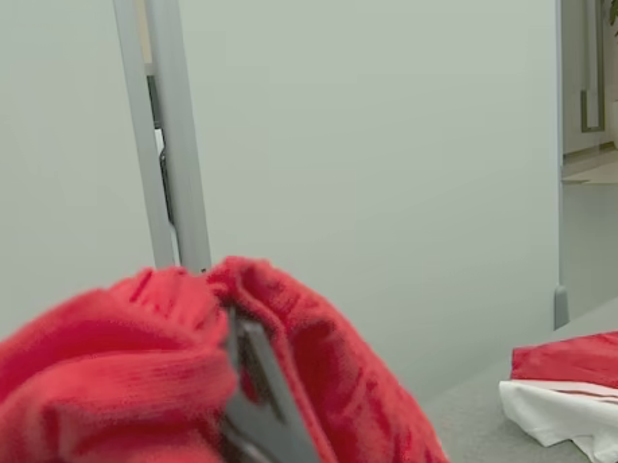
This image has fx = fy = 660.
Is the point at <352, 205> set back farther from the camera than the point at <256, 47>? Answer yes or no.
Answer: Yes
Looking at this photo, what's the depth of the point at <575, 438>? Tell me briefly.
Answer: It's roughly 58.4 centimeters from the lens.
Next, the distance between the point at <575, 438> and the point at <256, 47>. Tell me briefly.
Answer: roughly 56.2 centimeters
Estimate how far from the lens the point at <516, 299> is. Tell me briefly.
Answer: That's 135.0 centimeters.
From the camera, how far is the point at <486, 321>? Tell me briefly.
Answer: About 128.3 centimeters.
